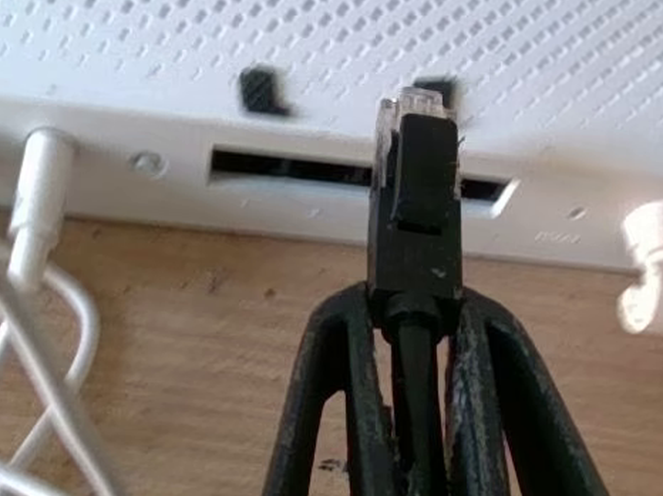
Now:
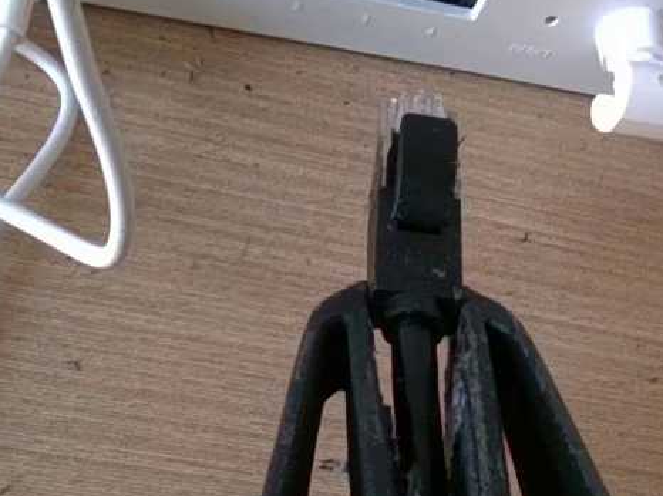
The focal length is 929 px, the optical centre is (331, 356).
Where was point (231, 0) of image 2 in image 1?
[249, 210]
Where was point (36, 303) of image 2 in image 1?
out of view
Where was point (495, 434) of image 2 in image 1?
on the gripper
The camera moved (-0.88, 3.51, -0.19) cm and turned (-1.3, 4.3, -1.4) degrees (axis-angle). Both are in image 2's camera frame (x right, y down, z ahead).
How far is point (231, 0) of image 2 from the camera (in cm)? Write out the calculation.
Same point in image 1: (249, 210)
Lens distortion: small
Without the rotation = (249, 210) rotated by (1.3, -4.3, 1.4) degrees = (182, 184)
Shift in y = 184 - 0 = 184 px
Pixels from centre = 184 - 356 = -172 px
Depth = (focal length · move down - pixels from centre · move ahead) / shift = (929 · 3.51 - (-172) · (-0.19)) / 184 = (3260.79 - 32.68) / 184 = 3228.11 / 184 = 17.5 cm
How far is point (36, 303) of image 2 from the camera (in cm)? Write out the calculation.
Same point in image 1: out of view, so can't triangulate
Estimated depth ≈ 15.0 cm
